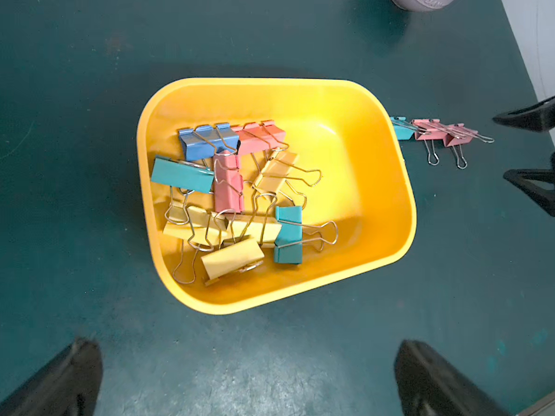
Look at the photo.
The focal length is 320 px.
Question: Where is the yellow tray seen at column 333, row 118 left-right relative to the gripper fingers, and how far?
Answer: 9.1 cm right.

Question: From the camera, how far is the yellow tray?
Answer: 34.1 cm.

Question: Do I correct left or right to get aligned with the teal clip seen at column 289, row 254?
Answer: Right.

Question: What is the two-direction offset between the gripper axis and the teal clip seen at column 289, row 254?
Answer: 3.7 cm right; 10.0 cm down.

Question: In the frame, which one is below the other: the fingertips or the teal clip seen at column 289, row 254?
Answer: The fingertips.

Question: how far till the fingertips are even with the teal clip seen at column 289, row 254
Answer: 16.8 cm.

